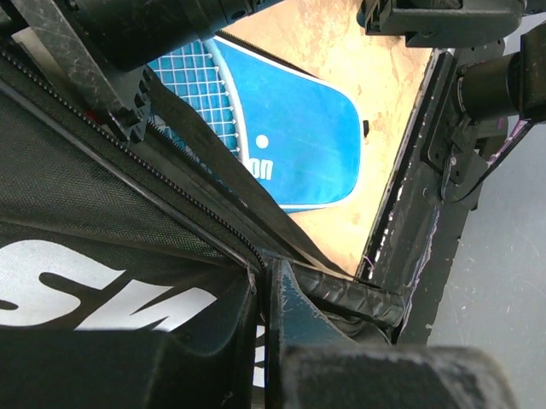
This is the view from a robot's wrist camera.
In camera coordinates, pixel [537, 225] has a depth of 50.6 centimetres.
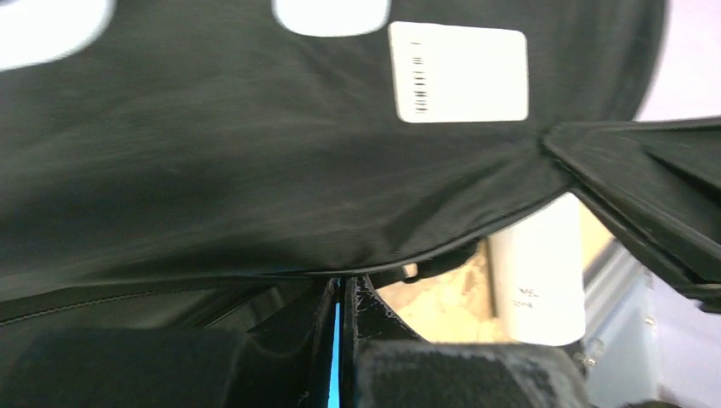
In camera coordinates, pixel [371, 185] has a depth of 14.6 centimetres.
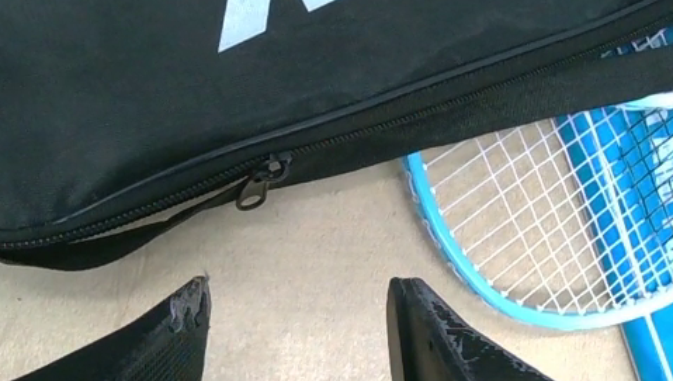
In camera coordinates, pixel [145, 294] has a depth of 20.3 centimetres.
